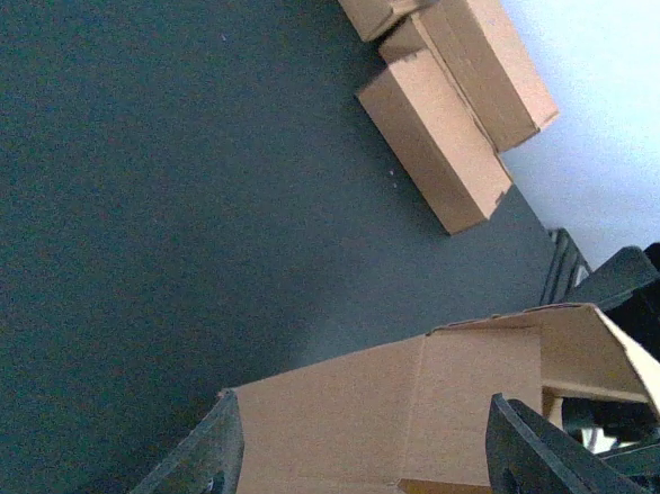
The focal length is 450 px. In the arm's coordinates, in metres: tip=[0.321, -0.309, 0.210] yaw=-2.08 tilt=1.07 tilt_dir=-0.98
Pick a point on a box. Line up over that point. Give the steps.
Box: at (411, 102)
Going straight down, the gripper lands at: (128, 452)
Error right in the image: about 0.173 m
Error up in the image: about 0.324 m
Image right, in the arm's axes = (cos(yaw), sin(yaw)) = (cos(-2.08), sin(-2.08)) = (-0.487, -0.873)
Image up, in the arm's axes = (-sin(yaw), cos(yaw)) = (0.873, -0.487)
Move = error right * image right + error up * image up = 0.173 * (-0.487, -0.873) + 0.324 * (0.873, -0.487) = (0.199, -0.309) m
Target = tip + move = (0.321, -0.309) + (0.199, -0.309) = (0.520, -0.618) m
Length of the move = sqrt(0.199^2 + (-0.309)^2) = 0.368 m
Already lined up (within 0.02 m)? 0.368 >= 0.02, so no
